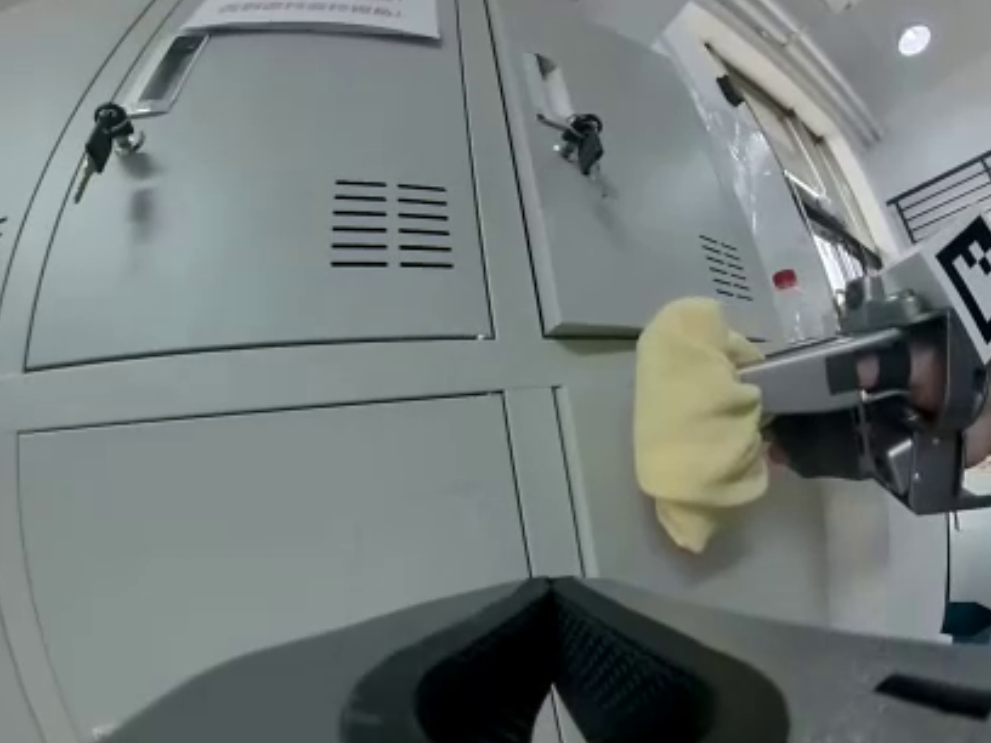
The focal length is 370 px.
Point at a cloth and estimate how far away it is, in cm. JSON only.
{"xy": [698, 418], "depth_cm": 16.2}
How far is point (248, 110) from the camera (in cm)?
15.9
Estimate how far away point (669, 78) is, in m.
0.378
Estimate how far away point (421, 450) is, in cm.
17.5
